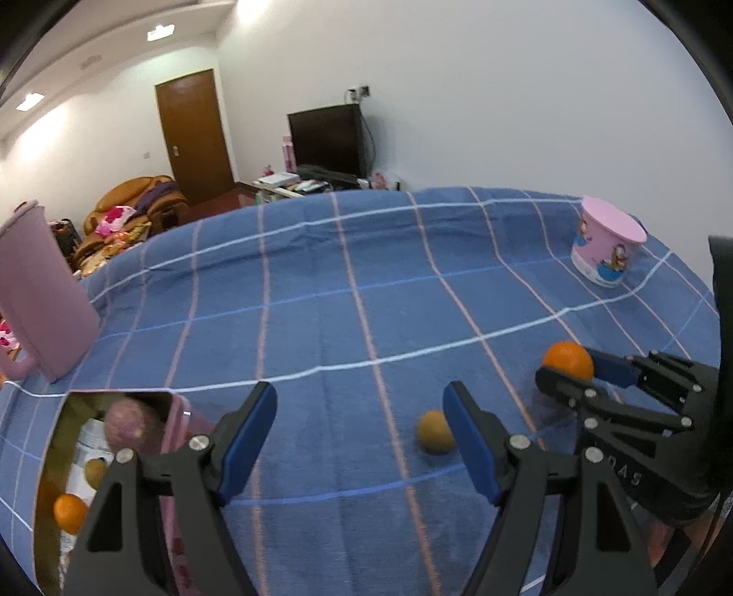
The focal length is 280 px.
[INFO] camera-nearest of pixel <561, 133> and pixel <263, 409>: pixel <263, 409>
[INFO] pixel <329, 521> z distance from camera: 12.1 cm
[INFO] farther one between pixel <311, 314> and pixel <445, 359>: pixel <311, 314>
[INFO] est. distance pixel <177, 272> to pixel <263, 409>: 27.8 cm
